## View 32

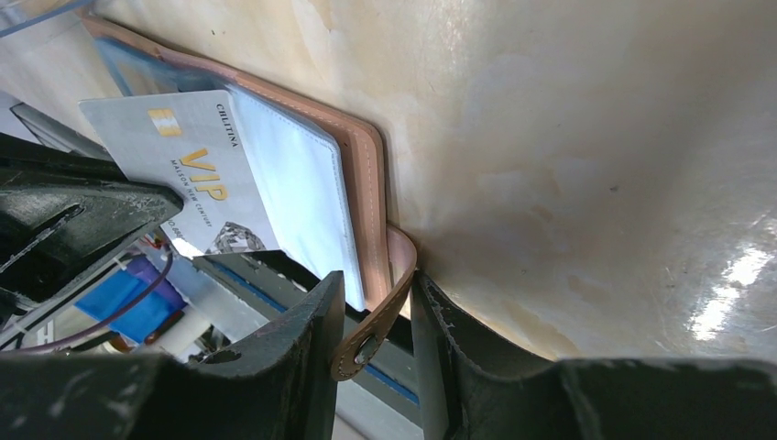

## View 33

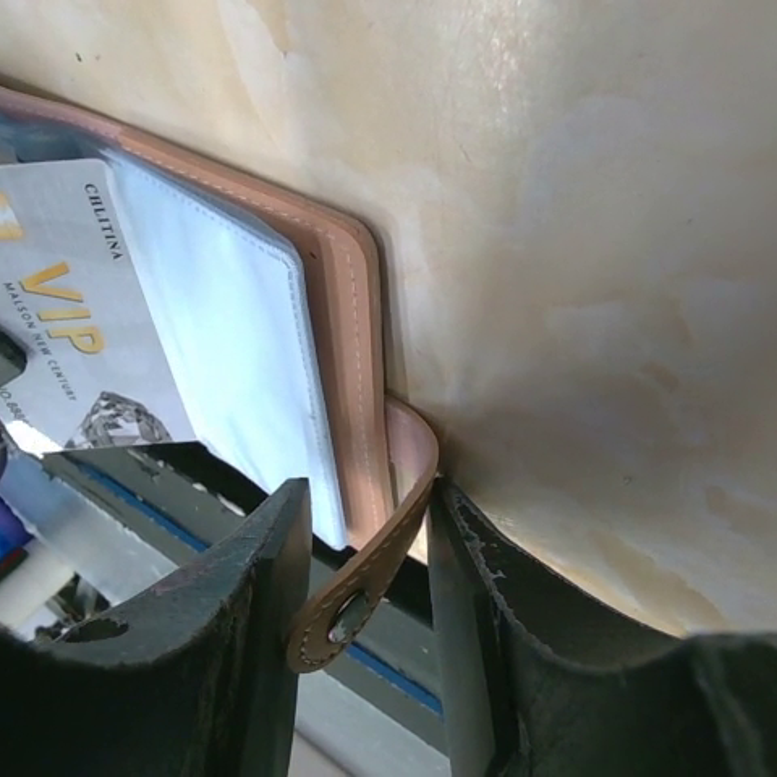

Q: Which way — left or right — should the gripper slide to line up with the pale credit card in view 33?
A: left
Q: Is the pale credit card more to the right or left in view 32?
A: left
